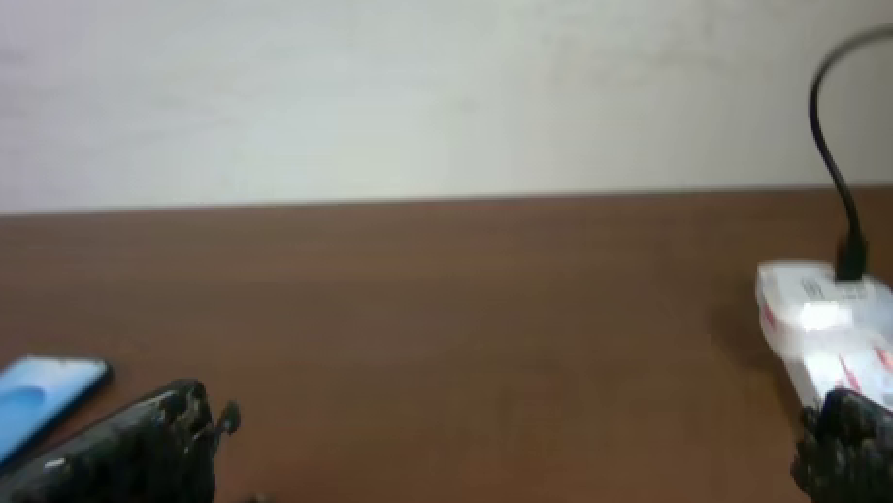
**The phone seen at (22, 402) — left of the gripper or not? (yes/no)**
Yes

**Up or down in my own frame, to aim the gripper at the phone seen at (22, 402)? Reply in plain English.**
For pointing at the phone seen at (22, 402), the required vertical shift in the tool frame is down.

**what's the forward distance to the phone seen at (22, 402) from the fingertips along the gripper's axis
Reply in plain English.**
In the pointing direction, the distance still to close between the jaws and the phone seen at (22, 402) is 0.223m.

